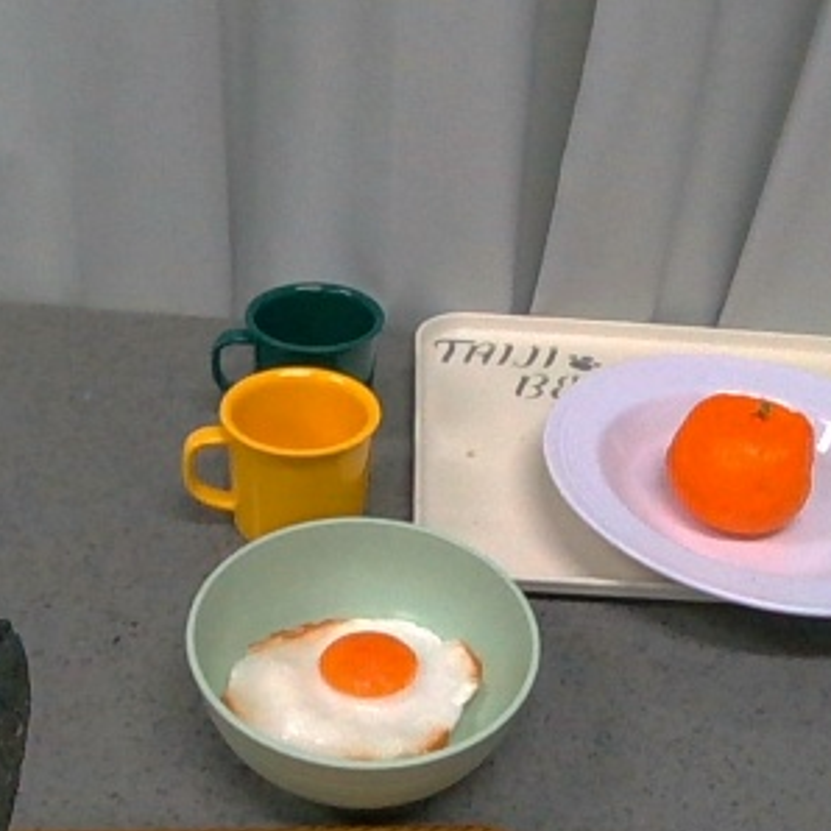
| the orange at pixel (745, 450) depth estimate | 54.5cm. |
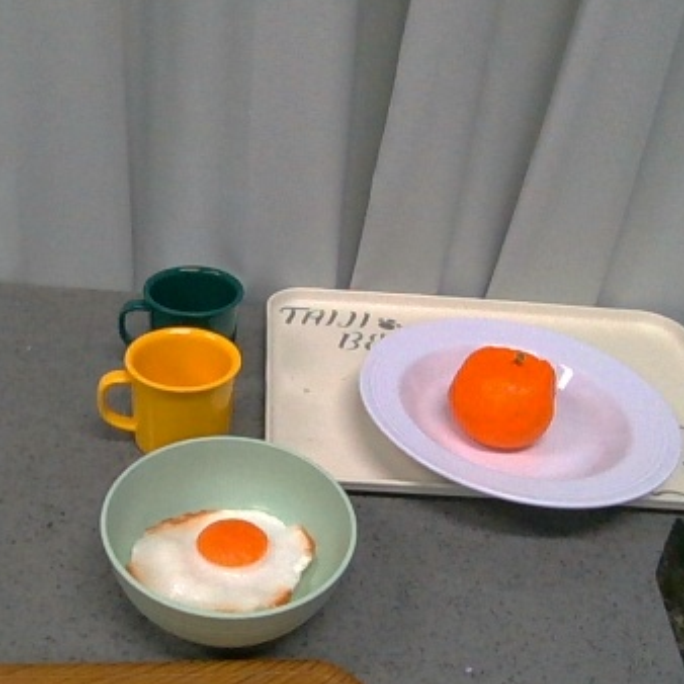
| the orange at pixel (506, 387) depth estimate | 54.5cm. |
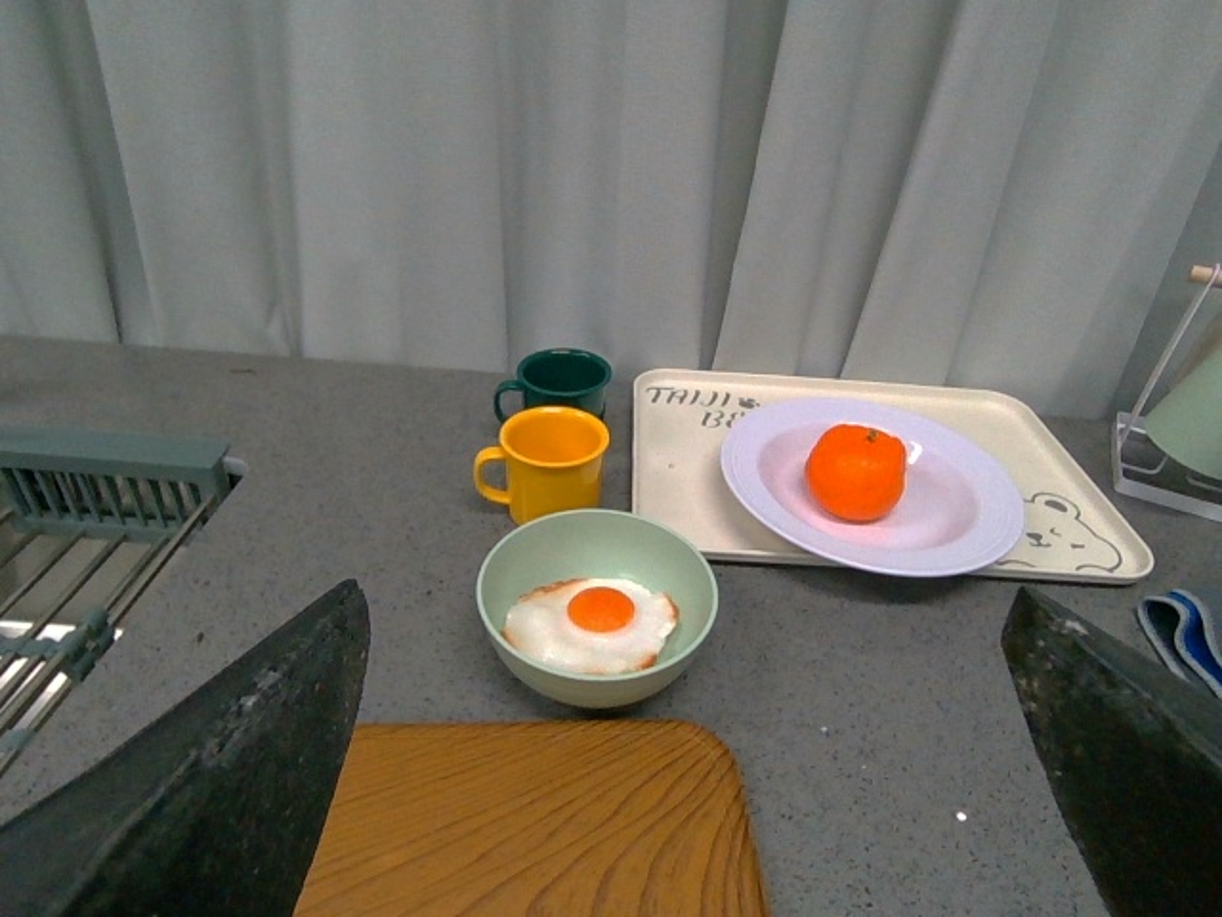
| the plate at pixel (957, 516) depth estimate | 58.4cm. |
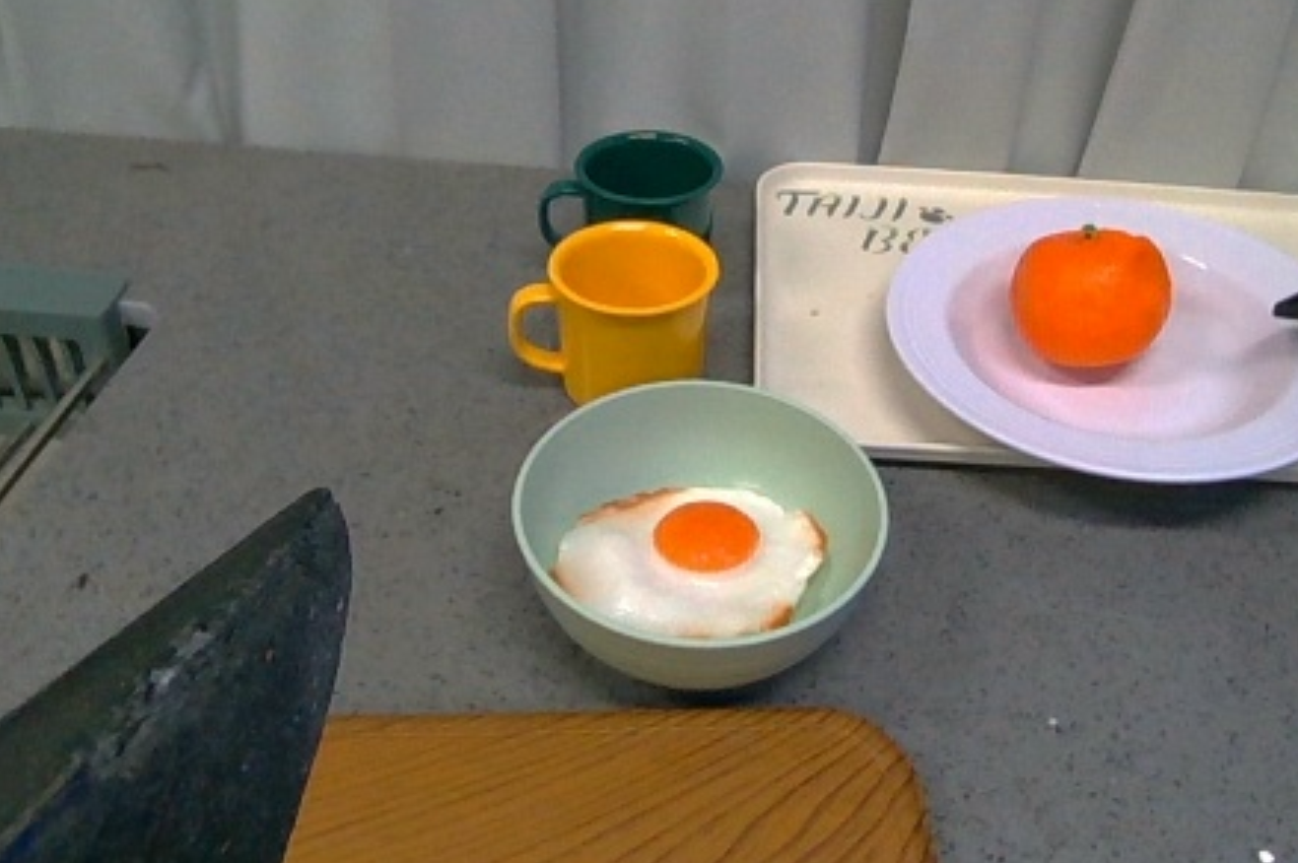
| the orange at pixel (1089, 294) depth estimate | 54.9cm. |
